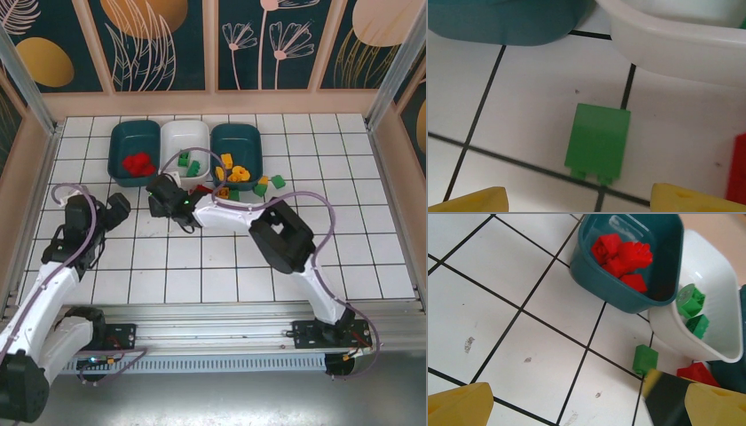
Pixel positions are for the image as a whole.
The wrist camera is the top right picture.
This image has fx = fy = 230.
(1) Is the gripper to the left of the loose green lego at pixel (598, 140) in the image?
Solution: yes
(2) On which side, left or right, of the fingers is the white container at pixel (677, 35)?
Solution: right
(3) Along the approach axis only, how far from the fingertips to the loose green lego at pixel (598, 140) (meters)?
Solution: 0.040
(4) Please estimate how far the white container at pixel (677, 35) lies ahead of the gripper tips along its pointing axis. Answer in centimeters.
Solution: 2.1
